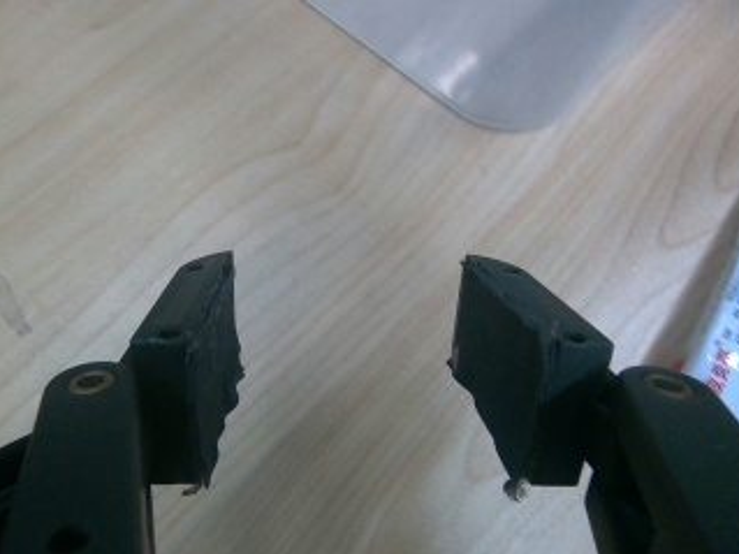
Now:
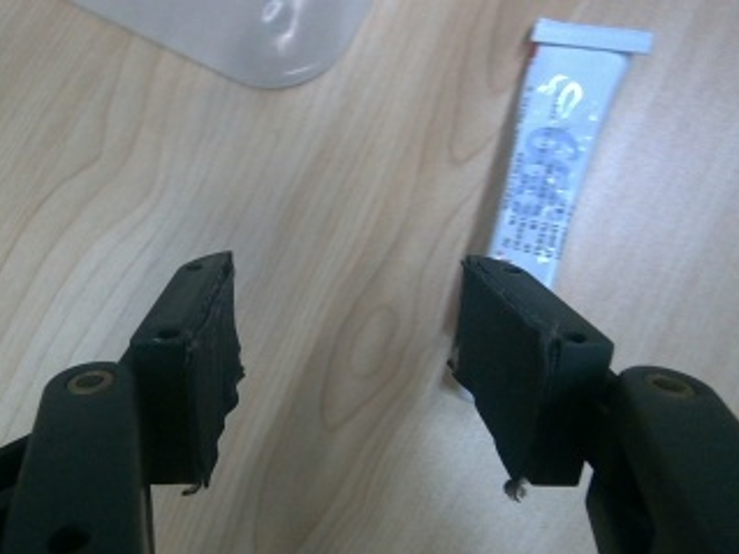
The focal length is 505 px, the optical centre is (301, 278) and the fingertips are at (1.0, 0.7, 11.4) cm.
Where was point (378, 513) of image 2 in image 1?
out of view
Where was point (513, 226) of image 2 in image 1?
[737, 319]
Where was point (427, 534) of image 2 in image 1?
out of view
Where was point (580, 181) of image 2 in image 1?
out of view
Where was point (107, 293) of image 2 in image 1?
[270, 271]
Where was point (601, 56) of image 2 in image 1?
out of view
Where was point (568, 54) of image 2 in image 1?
out of view
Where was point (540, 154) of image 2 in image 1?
out of view
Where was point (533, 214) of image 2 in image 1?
out of view
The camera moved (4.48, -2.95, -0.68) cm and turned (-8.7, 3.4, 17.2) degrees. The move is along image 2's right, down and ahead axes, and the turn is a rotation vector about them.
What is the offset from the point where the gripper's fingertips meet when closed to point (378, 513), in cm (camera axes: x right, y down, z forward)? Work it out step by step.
Match in image 1: out of view, so can't triangulate
Depth by eye: about 16.0 cm
Right of the camera = (x - centre x) * depth / focal length = (378 - 301) * 16.0 / 505 = 2.4 cm
Down from the camera = (y - centre y) * depth / focal length = (513 - 278) * 16.0 / 505 = 7.4 cm
From the fingertips = (right, down, depth) - fingertips = (2.4, 7.4, 16.0) - (1.0, 0.7, 11.4) = (1.4, 6.7, 4.6) cm
Between the fingers? no
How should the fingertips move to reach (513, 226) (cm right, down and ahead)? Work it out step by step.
Match in image 1: (737, 319)
Lens distortion: small
Without the rotation = (737, 319) rotated by (8.7, -3.4, -17.2) degrees = (676, 120)
Shift in x = 676 - 513 = 163 px
Pixels from centre = 676 - 301 = 375 px
Depth = (focal length * move right - pixels from centre * move ahead) / shift = (505 * 4.48 - 375 * (-0.68)) / 163 = (2262.4 - (-255)) / 163 = 2517.4 / 163 = 15.4 cm
Right of the camera = (x - centre x) * depth / focal length = (513 - 301) * 15.4 / 505 = 6.5 cm
Down from the camera = (y - centre y) * depth / focal length = (226 - 278) * 15.4 / 505 = -1.6 cm
From the fingertips = (right, down, depth) - fingertips = (6.5, -1.6, 15.4) - (1.0, 0.7, 11.4) = (5.5, -2.3, 4.0) cm
Between the fingers? no
